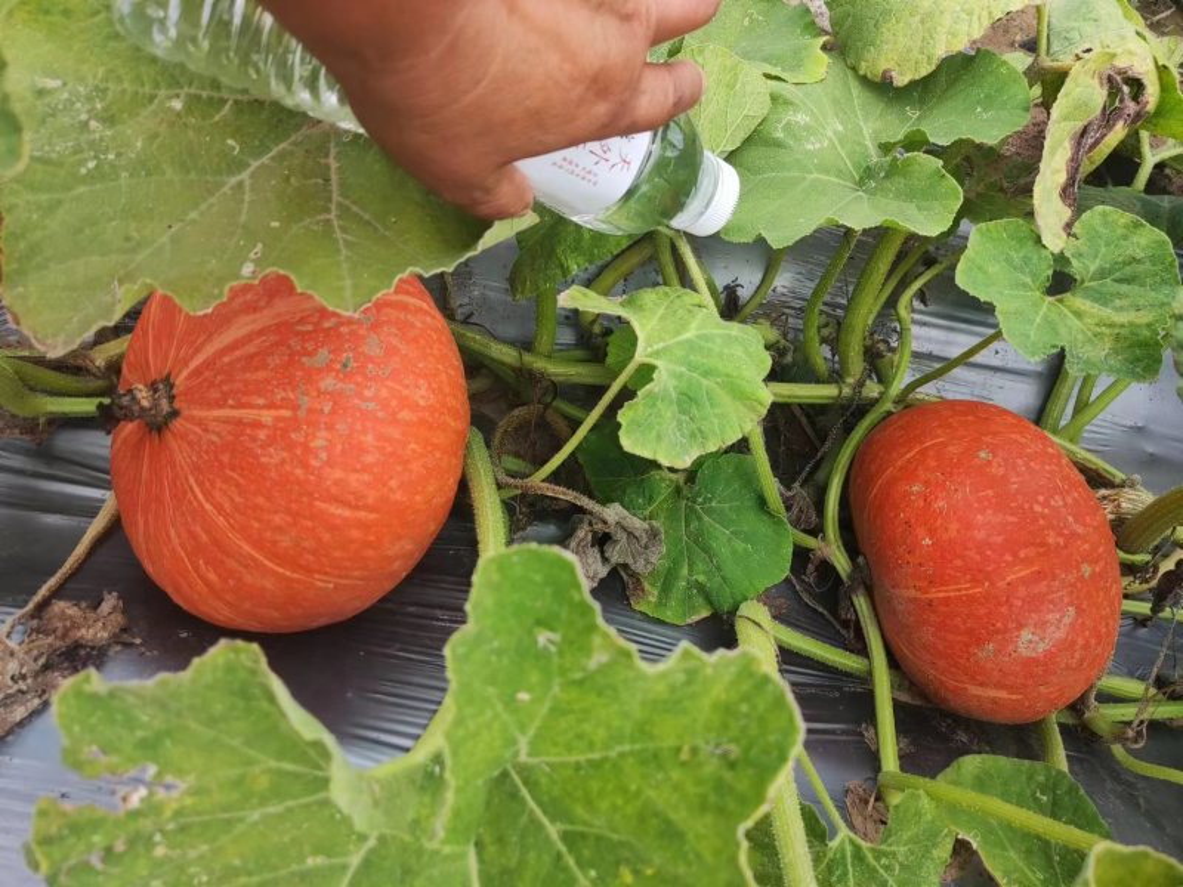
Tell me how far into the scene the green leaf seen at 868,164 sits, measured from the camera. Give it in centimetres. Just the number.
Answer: 69.8
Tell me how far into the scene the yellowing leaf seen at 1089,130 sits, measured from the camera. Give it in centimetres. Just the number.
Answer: 67.9
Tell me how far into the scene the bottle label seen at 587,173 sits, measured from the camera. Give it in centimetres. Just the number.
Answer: 55.3
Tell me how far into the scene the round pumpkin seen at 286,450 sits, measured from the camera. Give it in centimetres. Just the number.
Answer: 59.0
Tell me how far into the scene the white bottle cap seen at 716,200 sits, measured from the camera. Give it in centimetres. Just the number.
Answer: 63.6
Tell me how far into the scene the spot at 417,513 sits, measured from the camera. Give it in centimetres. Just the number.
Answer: 62.1
